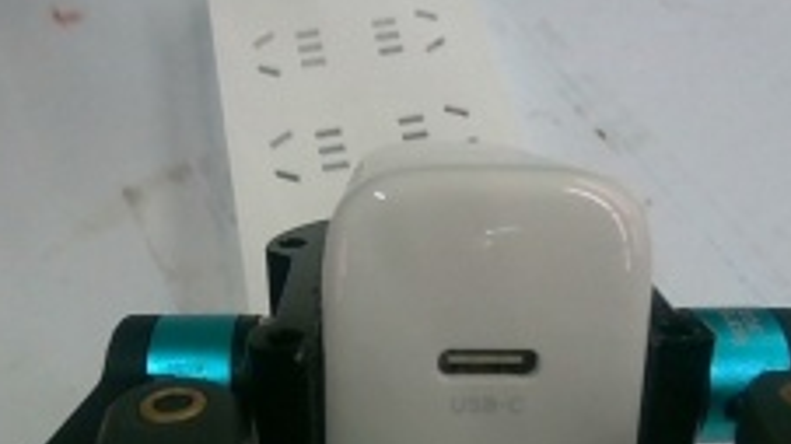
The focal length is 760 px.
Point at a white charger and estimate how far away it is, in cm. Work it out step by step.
Location: (488, 246)
Endpoints: (327, 403), (638, 403)
Span in the image = 638 − 327 = 311 px
Real span ≈ 3.3 cm
Depth = focal length × real span ÷ span in the image = 760 × 3.3 ÷ 311 = 8.1 cm
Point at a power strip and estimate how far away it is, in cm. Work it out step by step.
Location: (348, 33)
Endpoints: (225, 126), (499, 84)
Span in the image = √((499 − 225)² + (126 − 84)²) = 277 px
Real span ≈ 8.5 cm
Depth = focal length × real span ÷ span in the image = 760 × 8.5 ÷ 277 = 23.3 cm
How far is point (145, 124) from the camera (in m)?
0.268
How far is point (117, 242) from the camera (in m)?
0.245
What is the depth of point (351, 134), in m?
0.227
